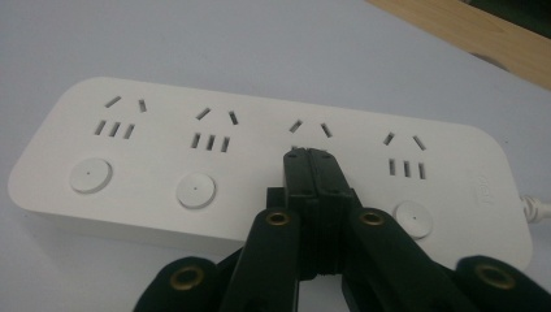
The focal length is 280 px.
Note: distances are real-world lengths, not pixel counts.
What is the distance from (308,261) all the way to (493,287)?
0.133 feet

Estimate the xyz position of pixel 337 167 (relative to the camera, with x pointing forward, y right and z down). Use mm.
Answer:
(87, 19, 3)

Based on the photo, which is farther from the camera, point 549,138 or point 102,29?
point 102,29

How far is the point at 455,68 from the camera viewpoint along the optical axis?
0.639ft

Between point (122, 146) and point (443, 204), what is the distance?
5.17 inches

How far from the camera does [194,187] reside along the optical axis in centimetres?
10.8

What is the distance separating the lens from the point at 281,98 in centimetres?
17.5

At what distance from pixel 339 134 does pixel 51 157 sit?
11.9cm

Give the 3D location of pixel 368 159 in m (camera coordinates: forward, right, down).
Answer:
(0.119, 0.039, 0.001)

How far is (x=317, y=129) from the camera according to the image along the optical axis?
0.410ft

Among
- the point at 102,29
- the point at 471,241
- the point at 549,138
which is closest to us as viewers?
the point at 471,241

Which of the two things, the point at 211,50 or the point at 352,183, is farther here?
the point at 211,50

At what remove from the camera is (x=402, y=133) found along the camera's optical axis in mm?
126

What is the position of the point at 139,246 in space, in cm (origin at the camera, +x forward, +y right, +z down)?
(12.7, -6.1, 4.1)

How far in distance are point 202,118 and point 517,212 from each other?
0.13 metres

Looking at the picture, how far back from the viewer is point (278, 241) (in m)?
0.06

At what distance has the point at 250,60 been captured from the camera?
19.0 centimetres

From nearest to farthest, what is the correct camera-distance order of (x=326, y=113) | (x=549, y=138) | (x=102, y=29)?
1. (x=326, y=113)
2. (x=549, y=138)
3. (x=102, y=29)

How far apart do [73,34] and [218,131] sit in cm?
15.4

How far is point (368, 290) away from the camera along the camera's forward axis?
66 mm

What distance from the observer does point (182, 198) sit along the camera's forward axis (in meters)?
0.10

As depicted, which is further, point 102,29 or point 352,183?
point 102,29
